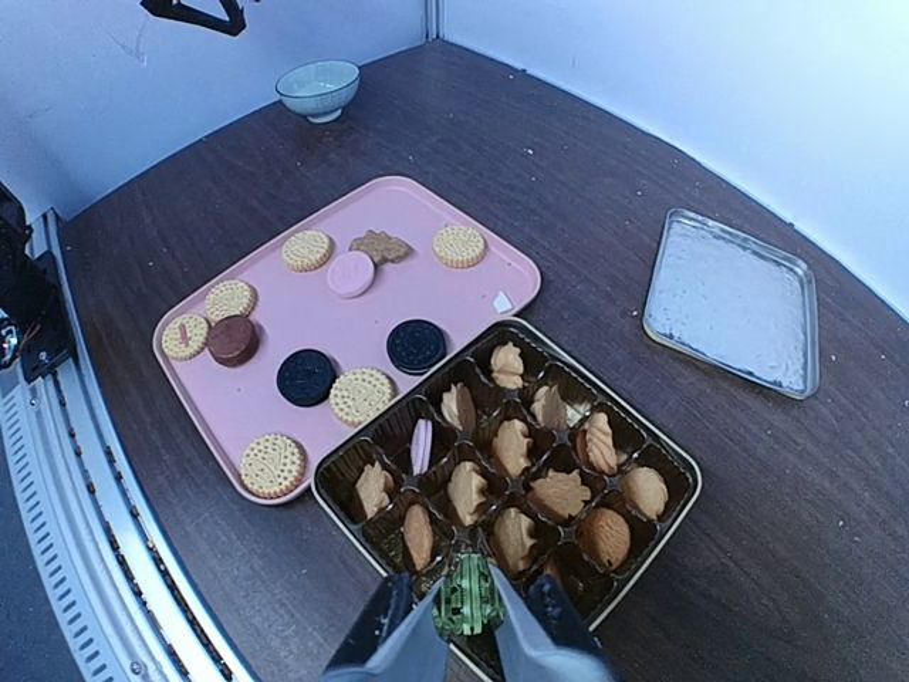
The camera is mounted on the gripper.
Would the tan cookie at <273, 465> be in the half of this photo touching the neighbouring image if the neighbour went on the right?
Answer:
no
If this photo were mirrored left to right, would the part of the pink tray at <235, 405> end up on the left half?
Answer:
no
